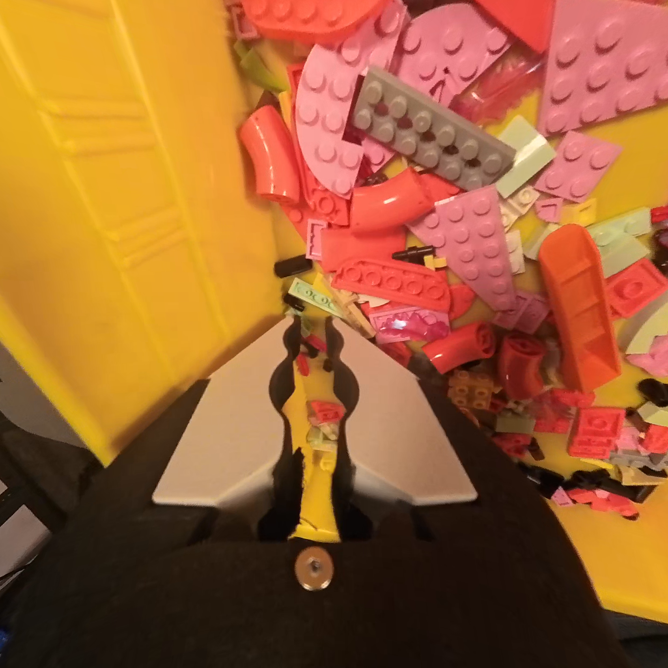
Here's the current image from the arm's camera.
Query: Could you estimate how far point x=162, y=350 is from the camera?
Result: It's 3.4 inches away.
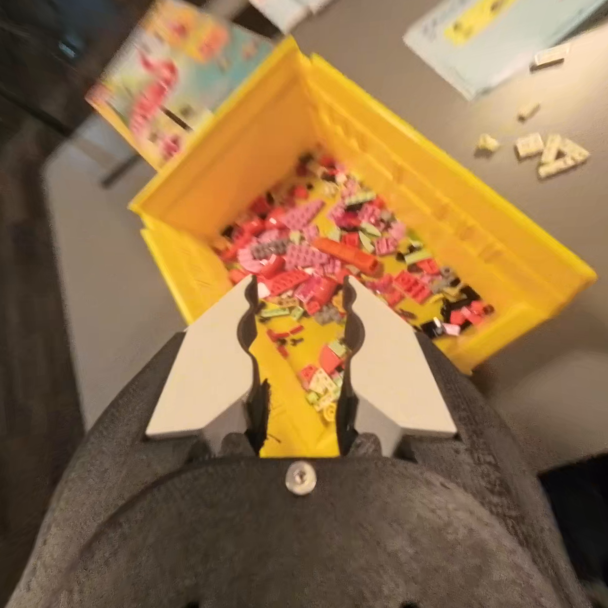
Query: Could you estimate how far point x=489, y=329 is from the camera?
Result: It's 7.0 inches away.
